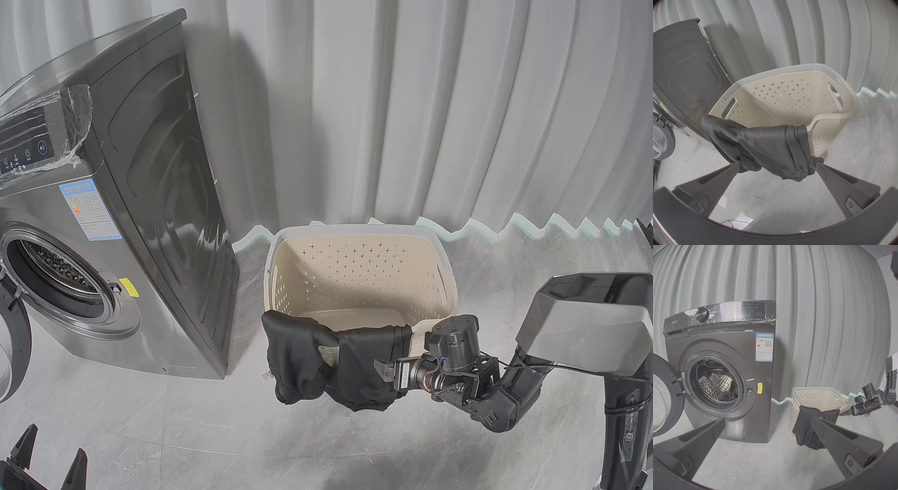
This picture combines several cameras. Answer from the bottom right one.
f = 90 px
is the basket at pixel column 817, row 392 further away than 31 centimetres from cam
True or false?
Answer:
True.
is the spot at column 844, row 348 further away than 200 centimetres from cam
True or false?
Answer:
False.
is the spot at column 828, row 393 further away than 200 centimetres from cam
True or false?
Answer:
False.
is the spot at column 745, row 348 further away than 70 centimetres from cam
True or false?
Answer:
False.
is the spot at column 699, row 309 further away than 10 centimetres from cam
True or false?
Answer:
True.
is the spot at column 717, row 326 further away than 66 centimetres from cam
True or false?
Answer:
False.
